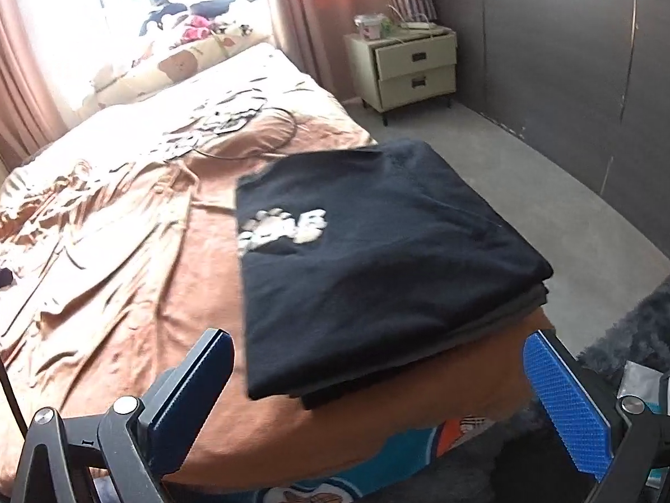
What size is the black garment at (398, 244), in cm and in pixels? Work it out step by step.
Actual span ≈ 28.8 cm
Opposite edges: (244, 292), (497, 214)
Span in pixels = sqrt((497 - 244)^2 + (292 - 214)^2) = 265 px
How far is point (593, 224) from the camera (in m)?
1.110
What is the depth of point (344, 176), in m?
0.492
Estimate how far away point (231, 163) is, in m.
0.720
